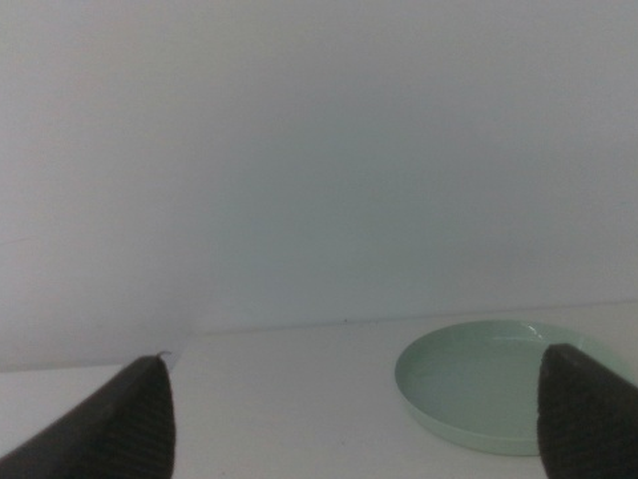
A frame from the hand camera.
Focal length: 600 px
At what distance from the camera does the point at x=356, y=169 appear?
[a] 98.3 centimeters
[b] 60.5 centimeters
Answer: b
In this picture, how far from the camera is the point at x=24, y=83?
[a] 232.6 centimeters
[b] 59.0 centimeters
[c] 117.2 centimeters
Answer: b
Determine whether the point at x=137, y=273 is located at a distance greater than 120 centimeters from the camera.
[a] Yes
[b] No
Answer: b
